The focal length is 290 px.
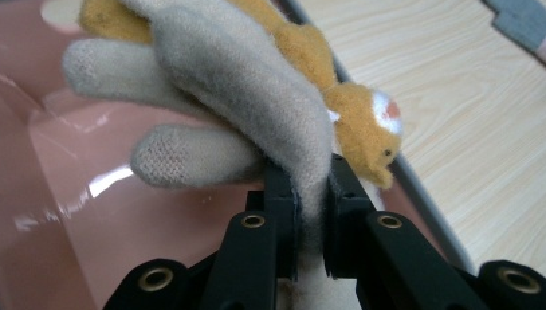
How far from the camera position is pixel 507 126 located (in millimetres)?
321

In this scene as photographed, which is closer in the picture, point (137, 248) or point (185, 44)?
point (185, 44)

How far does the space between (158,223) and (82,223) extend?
0.160ft

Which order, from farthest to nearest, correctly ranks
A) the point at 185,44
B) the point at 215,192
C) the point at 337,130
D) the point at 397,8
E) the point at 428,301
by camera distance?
the point at 397,8
the point at 215,192
the point at 337,130
the point at 185,44
the point at 428,301

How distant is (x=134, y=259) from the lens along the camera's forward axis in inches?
7.77

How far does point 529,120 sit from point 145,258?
0.423 m

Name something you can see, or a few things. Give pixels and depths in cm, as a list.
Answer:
- cream knitted glove [262,109]: 8.5 cm

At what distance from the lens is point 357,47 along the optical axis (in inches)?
12.19

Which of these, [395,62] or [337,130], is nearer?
[337,130]

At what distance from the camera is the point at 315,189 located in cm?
8.9

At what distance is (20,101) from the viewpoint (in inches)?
7.69

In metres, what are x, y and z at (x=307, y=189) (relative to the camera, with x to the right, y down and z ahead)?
(0.011, 0.011, 0.089)

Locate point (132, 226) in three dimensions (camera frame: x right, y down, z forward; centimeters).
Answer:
(-9.8, 5.0, 20.4)

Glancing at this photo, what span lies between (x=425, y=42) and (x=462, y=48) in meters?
0.052

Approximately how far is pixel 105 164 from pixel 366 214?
7.93 inches

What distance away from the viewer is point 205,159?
0.095 m

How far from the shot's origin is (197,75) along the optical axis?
0.284 feet

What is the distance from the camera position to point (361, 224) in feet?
0.243
